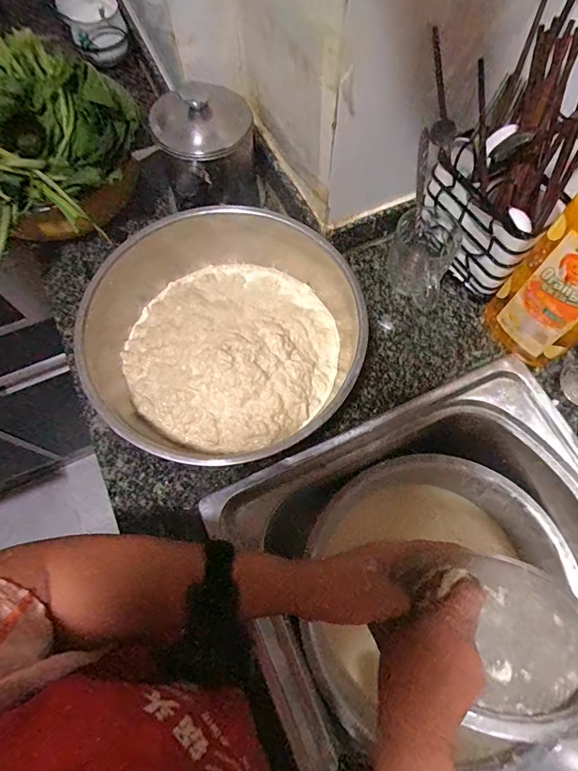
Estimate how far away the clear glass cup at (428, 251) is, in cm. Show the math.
Edge pixels: (439, 210), (401, 296)
True span ≈ 11.7 cm
Span in the image = √((439 − 401)² + (296 − 210)²) = 94 px
Focal length ≈ 420 px
Depth = focal length × true span ÷ span in the image = 420 × 11.7 ÷ 94 = 52.3 cm
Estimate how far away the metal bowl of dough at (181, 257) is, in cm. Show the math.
Edge pixels: (74, 336), (368, 336)
True span ≈ 32.3 cm
Span in the image = 368 − 74 = 294 px
Depth = focal length × true span ÷ span in the image = 420 × 32.3 ÷ 294 = 46.1 cm
